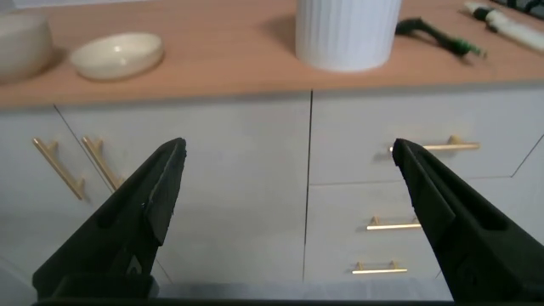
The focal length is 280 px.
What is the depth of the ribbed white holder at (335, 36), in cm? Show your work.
Real size ≈ 13.2 cm
Edges: (295, 36), (393, 36)
Size in the image = 393 - 295 = 98 px
Depth = focal length * real size / size in the image = 280 * 13.2 / 98 = 37.7 cm
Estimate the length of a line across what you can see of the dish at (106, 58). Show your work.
Real size ≈ 12.7 cm
Edges: (73, 66), (163, 47)
Size in the image = sqrt((163 - 73)^2 + (66 - 47)^2) = 92 px
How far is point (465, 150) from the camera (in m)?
0.47
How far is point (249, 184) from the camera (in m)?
0.53
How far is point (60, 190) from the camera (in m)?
0.56
